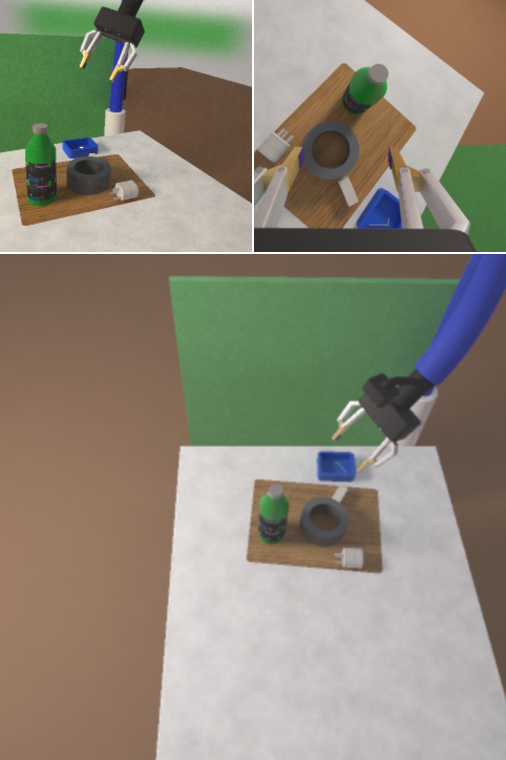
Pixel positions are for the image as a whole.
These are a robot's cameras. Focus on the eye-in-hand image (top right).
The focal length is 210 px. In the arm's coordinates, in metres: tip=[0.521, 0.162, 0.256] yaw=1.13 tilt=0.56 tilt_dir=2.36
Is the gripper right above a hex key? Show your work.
Hex key: at (381, 224)
Where the gripper would land: (326, 152)
Offset right in the image: about 0.124 m
Offset up in the image: about -0.154 m
Image right, in the arm's axes = (cos(yaw), sin(yaw)) = (cos(1.13), sin(1.13)) = (0.427, 0.904)
Image up, in the arm's axes = (-sin(yaw), cos(yaw)) = (-0.904, 0.427)
Move = offset right * image right + offset up * image up = 0.124 * (0.427, 0.904) + (-0.154) * (-0.904, 0.427) = (0.192, 0.046) m
Goal = tip + move = (0.521, 0.162) + (0.192, 0.046) = (0.713, 0.208) m
Length of the move = sqrt(0.192^2 + 0.046^2) = 0.197 m
Lined up (within 0.02 m)? 0.197 >= 0.02, so no
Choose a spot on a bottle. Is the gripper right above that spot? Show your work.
Bottle: at (365, 88)
Where the gripper would land: (326, 152)
Offset right in the image: about 0.051 m
Offset up in the image: about 0.103 m
Image right, in the arm's axes = (cos(yaw), sin(yaw)) = (cos(1.13), sin(1.13)) = (0.427, 0.904)
Image up, in the arm's axes = (-sin(yaw), cos(yaw)) = (-0.904, 0.427)
Move = offset right * image right + offset up * image up = 0.051 * (0.427, 0.904) + 0.103 * (-0.904, 0.427) = (-0.071, 0.090) m
Goal = tip + move = (0.521, 0.162) + (-0.071, 0.090) = (0.450, 0.252) m
Length of the move = sqrt((-0.071)^2 + 0.090^2) = 0.115 m
Lined up (within 0.02 m)? 0.115 >= 0.02, so no
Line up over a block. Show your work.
Block: at (348, 190)
Where the gripper would land: (326, 152)
Offset right in the image: about 0.046 m
Offset up in the image: about -0.079 m
Image right, in the arm's axes = (cos(yaw), sin(yaw)) = (cos(1.13), sin(1.13)) = (0.427, 0.904)
Image up, in the arm's axes = (-sin(yaw), cos(yaw)) = (-0.904, 0.427)
Move = offset right * image right + offset up * image up = 0.046 * (0.427, 0.904) + (-0.079) * (-0.904, 0.427) = (0.091, 0.008) m
Goal = tip + move = (0.521, 0.162) + (0.091, 0.008) = (0.612, 0.170) m
Length of the move = sqrt(0.091^2 + 0.008^2) = 0.091 m
Lined up before the move (within 0.02 m)? 0.091 >= 0.02, so no
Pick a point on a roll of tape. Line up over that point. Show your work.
Roll of tape: at (349, 154)
Where the gripper would land: (326, 152)
Offset right in the image: about 0.043 m
Offset up in the image: about -0.005 m
Image right, in the arm's axes = (cos(yaw), sin(yaw)) = (cos(1.13), sin(1.13)) = (0.427, 0.904)
Image up, in the arm's axes = (-sin(yaw), cos(yaw)) = (-0.904, 0.427)
Move = offset right * image right + offset up * image up = 0.043 * (0.427, 0.904) + (-0.005) * (-0.904, 0.427) = (0.023, 0.037) m
Goal = tip + move = (0.521, 0.162) + (0.023, 0.037) = (0.544, 0.199) m
Length of the move = sqrt(0.023^2 + 0.037^2) = 0.044 m
Lined up before the move (within 0.02 m)? 0.044 >= 0.02, so no
